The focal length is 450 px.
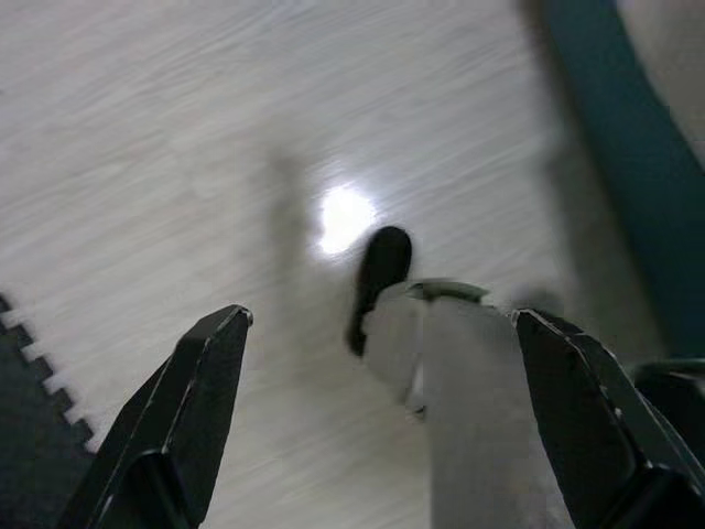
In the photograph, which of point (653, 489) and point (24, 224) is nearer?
point (653, 489)

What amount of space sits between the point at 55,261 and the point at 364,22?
1.739 feet

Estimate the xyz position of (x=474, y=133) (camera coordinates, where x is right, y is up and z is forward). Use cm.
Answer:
(16.3, 17.1, 59.9)

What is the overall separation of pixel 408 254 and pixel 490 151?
6.98 inches

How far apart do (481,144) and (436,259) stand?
165mm

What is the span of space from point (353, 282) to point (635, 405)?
566 millimetres

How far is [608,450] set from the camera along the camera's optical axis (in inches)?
2.86

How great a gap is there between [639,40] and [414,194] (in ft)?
0.963

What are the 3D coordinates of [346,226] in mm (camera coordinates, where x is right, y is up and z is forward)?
(-9, 49, 626)

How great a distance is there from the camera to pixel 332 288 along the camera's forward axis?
2.082ft

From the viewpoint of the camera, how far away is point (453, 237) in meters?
0.616

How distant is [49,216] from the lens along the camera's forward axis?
23.94 inches

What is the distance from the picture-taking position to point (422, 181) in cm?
60.7

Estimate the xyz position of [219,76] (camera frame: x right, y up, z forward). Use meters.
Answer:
(-0.178, 0.249, 0.601)

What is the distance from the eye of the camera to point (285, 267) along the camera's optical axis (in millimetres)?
628

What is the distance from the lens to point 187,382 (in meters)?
0.077

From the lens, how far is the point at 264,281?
2.060 feet

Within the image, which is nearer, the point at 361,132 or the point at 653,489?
the point at 653,489

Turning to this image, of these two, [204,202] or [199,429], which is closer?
[199,429]

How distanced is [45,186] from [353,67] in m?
0.444

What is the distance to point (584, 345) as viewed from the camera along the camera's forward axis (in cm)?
8.6
